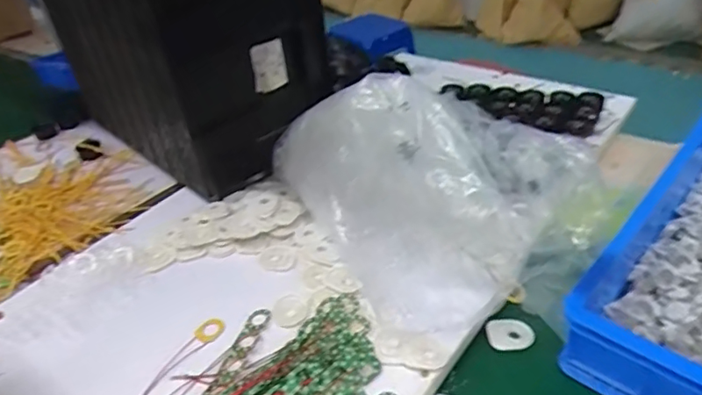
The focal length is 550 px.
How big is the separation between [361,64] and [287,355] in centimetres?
79.1

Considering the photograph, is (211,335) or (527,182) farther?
(527,182)

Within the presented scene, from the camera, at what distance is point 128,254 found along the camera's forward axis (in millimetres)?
866

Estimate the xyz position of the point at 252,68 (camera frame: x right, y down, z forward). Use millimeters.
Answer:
(-164, -215, 913)

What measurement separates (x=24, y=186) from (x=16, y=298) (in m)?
0.344

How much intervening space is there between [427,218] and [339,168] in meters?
0.183

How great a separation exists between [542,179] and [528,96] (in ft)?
1.197

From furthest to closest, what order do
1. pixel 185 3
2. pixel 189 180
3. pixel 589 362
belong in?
pixel 189 180
pixel 185 3
pixel 589 362

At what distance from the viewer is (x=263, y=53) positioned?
915mm

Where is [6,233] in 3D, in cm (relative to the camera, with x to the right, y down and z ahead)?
(-61.7, 6.5, 98.3)

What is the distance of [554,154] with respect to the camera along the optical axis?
0.805 meters

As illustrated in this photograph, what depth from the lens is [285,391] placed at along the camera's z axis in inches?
25.11

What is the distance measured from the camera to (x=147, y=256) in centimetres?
86.9

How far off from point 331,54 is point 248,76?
48.0cm

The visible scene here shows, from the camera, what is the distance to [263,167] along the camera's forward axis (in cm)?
101.9

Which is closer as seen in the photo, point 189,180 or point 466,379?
point 466,379

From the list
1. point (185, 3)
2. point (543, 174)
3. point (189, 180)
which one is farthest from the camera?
point (189, 180)

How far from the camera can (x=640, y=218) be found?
727 mm

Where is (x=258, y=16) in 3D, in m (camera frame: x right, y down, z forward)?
(-0.142, -0.278, 0.840)

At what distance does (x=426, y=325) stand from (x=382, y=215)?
16.7 cm

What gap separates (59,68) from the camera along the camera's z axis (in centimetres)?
139.4
